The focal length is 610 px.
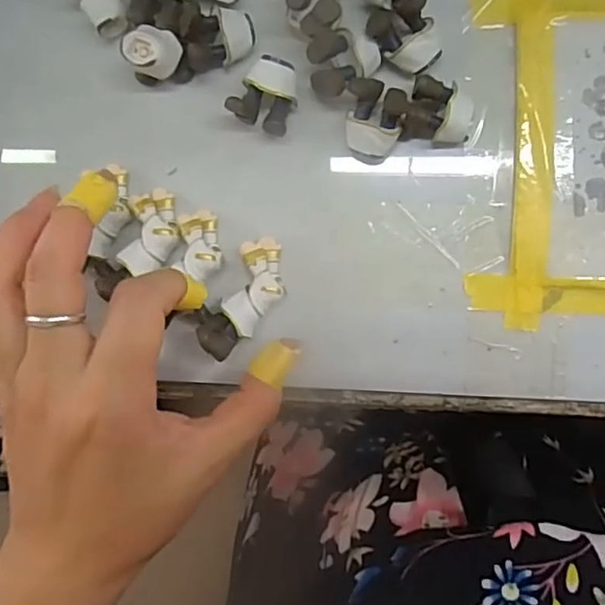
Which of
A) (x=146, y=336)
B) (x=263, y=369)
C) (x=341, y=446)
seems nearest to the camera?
(x=146, y=336)

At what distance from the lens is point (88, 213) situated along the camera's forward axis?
21.2cm

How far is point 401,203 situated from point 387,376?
0.243 feet

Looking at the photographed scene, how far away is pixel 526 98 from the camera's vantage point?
0.789 feet

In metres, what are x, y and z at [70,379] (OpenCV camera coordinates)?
(-0.074, 0.024, 0.204)

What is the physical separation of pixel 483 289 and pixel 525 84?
0.285 ft

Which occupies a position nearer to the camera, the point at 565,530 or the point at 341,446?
the point at 565,530

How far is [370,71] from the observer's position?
24.2 centimetres

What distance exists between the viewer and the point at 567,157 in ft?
0.784

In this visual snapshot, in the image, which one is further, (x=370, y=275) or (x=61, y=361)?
(x=370, y=275)

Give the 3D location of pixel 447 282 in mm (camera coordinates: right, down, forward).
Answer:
(62, -9, 254)

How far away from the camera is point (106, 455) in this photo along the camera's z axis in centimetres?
20.7

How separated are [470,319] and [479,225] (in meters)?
0.040

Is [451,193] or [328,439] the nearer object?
[451,193]

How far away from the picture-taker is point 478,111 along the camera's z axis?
0.806ft

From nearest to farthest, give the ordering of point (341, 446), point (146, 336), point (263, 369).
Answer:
point (146, 336) < point (263, 369) < point (341, 446)

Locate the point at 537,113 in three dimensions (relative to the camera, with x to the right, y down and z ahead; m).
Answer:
(0.097, -0.078, 0.240)

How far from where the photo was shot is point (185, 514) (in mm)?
231

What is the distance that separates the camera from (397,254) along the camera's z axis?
0.257 metres

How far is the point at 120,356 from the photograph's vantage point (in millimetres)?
201

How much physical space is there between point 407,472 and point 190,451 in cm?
16.7

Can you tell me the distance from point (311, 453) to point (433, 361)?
18.6cm
